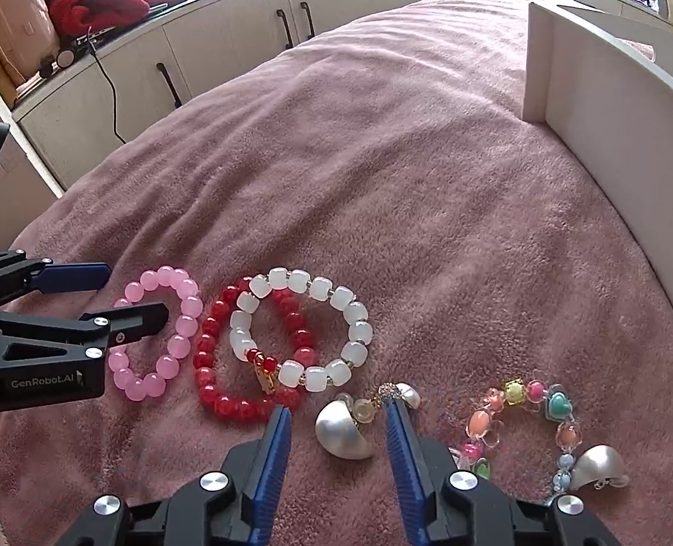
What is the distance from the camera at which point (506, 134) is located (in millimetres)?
213

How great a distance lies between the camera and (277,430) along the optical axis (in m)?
0.098

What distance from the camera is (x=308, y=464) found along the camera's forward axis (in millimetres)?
123

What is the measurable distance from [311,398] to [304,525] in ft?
0.170

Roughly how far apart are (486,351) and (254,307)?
0.348 feet

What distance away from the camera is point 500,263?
0.513 feet

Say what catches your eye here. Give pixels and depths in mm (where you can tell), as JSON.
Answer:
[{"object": "red bead bracelet", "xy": [214, 353]}, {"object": "silver shell earring", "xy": [344, 429], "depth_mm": 123}, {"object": "red garment", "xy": [106, 3]}, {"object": "multicoloured charm bracelet", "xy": [530, 401]}, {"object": "pink bead bracelet", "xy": [191, 306]}, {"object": "white tray", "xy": [664, 177]}]

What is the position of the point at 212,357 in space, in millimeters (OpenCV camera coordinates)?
(-58, 38, 158)

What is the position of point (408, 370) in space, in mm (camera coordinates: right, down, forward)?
(29, 39, 138)

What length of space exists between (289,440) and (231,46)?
90.4cm

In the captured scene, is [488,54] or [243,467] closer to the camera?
[243,467]

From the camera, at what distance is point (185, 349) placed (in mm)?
164

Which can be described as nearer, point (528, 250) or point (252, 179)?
point (528, 250)

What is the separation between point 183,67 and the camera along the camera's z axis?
0.669m

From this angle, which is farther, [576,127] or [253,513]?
[576,127]

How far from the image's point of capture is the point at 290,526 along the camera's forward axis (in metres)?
0.108

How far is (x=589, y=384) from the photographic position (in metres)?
0.117

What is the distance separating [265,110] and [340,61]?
0.101m
